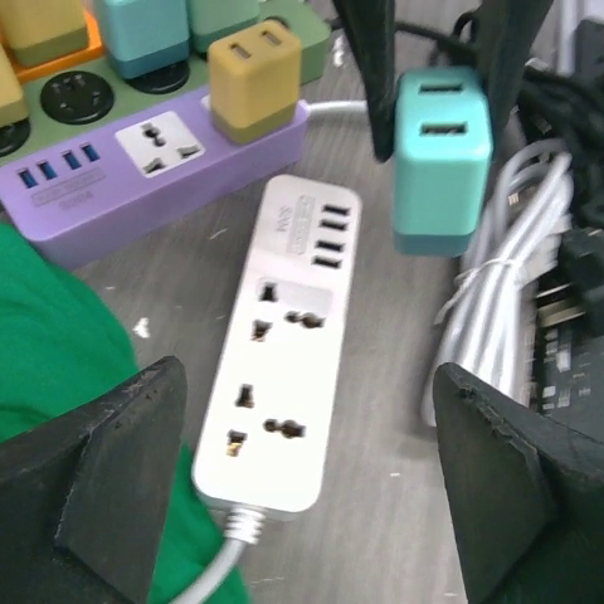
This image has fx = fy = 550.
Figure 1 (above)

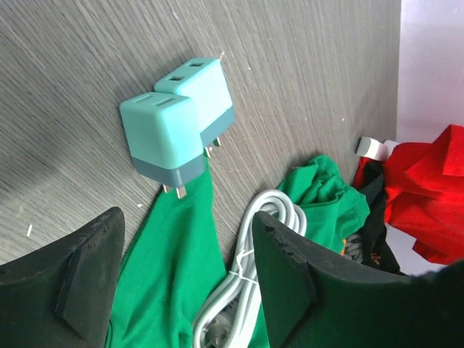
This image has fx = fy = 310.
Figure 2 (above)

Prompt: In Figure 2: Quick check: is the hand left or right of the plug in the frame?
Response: right

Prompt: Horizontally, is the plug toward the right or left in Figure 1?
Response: right

